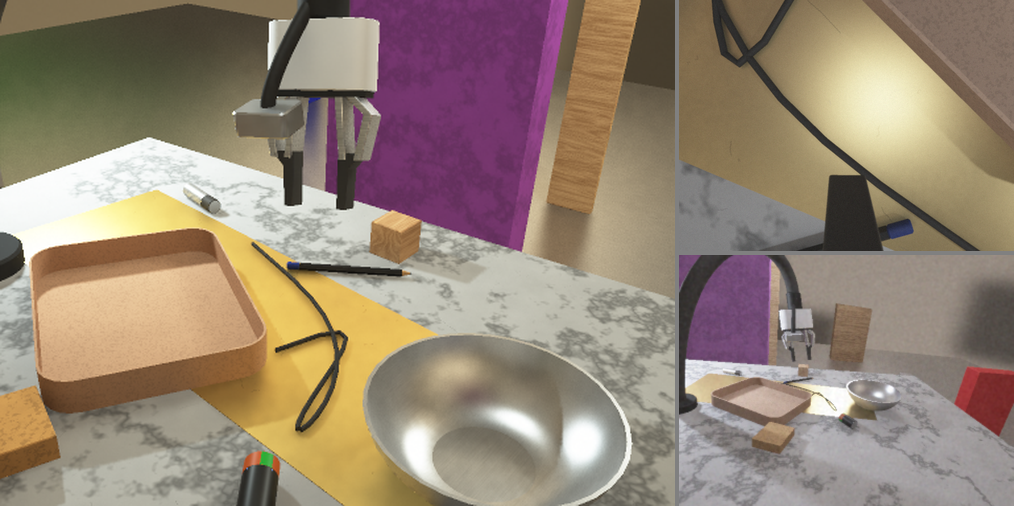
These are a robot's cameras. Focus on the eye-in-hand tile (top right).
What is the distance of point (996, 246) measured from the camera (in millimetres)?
169

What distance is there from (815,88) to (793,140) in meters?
0.033

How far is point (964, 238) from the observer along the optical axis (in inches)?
6.73

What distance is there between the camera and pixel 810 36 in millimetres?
177

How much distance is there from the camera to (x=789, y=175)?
182 millimetres

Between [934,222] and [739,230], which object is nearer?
[934,222]

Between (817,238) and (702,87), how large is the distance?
0.372 ft

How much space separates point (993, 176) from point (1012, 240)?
0.118ft

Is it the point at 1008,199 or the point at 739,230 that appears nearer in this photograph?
the point at 1008,199

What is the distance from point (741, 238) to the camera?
7.44 inches

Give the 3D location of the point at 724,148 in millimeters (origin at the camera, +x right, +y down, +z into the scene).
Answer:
(-73, 14, 187)

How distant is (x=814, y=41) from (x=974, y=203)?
0.126 meters

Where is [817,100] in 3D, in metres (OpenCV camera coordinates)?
(-0.016, -0.015, 0.178)

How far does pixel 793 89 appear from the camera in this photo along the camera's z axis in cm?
17.9

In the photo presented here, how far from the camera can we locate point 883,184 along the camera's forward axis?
0.563 feet

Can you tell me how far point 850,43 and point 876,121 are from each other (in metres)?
0.046

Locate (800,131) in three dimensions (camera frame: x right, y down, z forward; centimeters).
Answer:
(-2.7, 0.4, 18.0)

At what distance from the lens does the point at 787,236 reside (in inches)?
7.29

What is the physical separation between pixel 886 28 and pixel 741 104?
94 millimetres

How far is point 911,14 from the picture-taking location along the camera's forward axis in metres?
0.166
